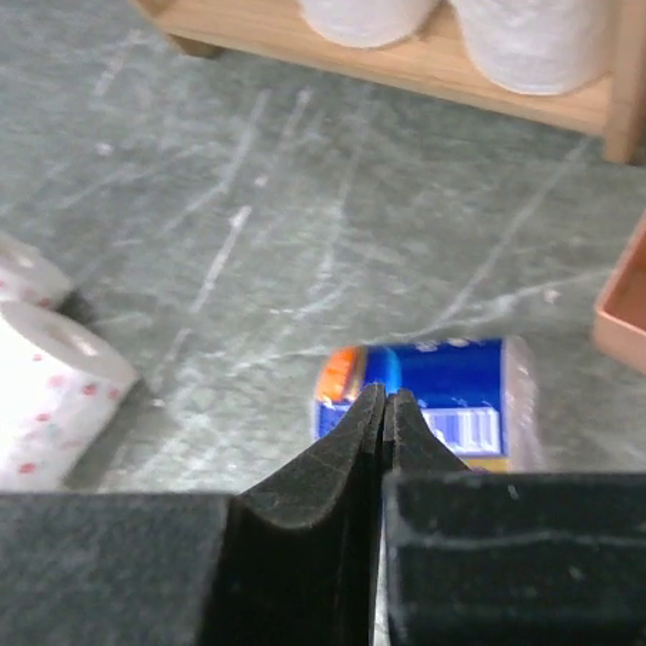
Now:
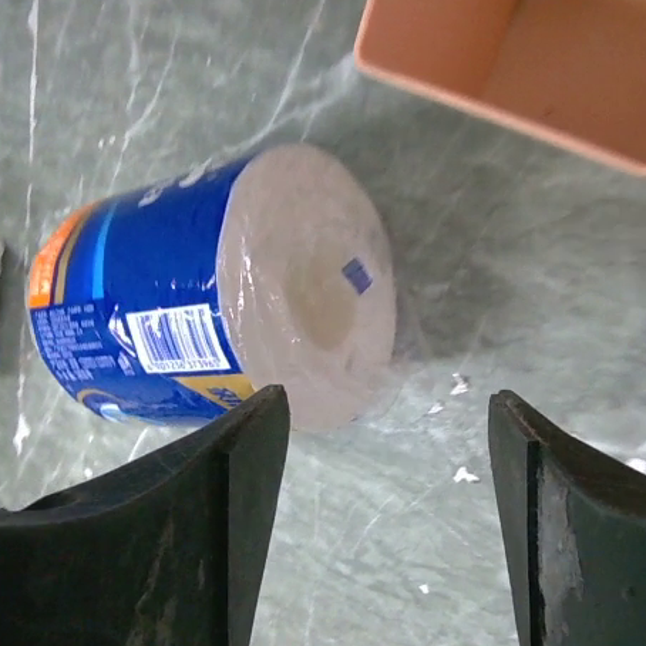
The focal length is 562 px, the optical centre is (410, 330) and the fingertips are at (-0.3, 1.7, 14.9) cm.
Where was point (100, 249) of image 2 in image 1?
[394, 373]
